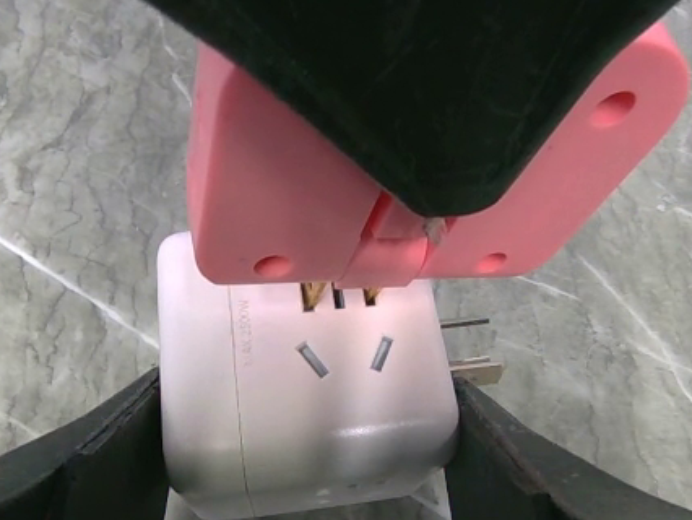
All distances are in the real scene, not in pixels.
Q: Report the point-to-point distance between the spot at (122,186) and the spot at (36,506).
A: approx. 151 millimeters
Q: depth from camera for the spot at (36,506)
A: approx. 75 millimeters
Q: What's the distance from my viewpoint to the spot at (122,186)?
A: approx. 212 millimeters
